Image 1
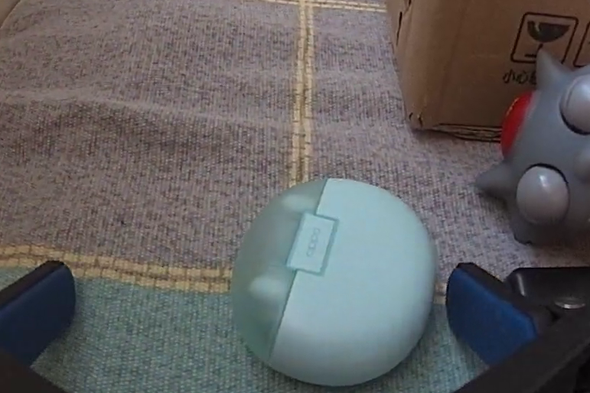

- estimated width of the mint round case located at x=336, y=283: 2 inches
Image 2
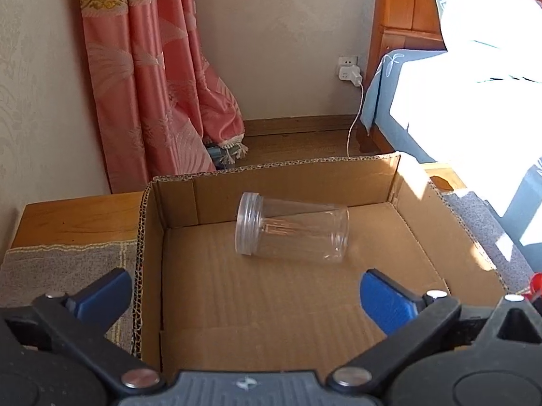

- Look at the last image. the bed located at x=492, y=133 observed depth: 29 inches
